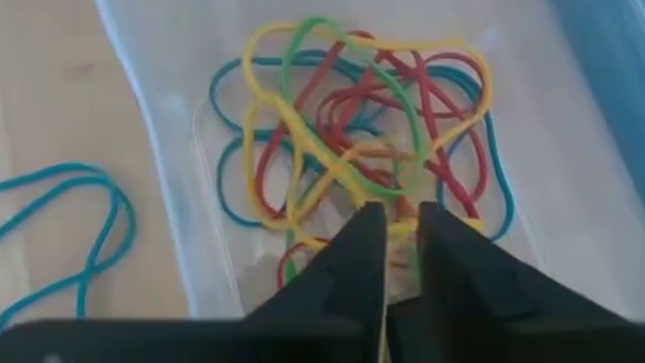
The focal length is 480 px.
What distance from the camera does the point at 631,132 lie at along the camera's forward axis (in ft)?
0.664

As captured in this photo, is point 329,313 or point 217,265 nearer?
point 329,313

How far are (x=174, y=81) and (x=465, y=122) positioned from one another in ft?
0.384

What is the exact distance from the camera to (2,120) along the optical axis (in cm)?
17.5

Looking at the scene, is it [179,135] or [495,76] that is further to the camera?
[495,76]

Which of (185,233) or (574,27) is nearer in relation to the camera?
(185,233)

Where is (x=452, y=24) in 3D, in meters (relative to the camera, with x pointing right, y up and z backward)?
(0.059, 0.071, -0.208)

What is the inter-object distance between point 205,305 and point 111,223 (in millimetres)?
44

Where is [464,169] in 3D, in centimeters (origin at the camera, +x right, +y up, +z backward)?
(5.8, 0.5, -19.0)

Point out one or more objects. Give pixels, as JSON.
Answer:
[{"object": "clear bin", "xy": [163, 69]}]

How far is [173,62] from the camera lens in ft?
0.619

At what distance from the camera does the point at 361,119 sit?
0.612 ft

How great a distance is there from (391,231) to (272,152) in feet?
0.175

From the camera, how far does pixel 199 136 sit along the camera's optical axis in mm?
182

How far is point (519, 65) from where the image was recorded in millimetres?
206

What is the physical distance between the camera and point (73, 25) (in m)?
0.188

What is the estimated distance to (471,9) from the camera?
0.211 metres
